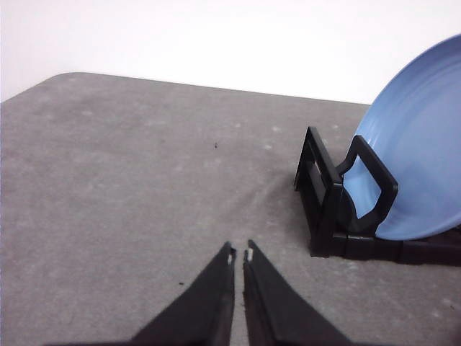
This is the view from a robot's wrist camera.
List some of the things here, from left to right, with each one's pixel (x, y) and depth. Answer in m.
1. black dish rack: [336, 230]; 0.304 m
2. blue plate: [413, 125]; 0.347 m

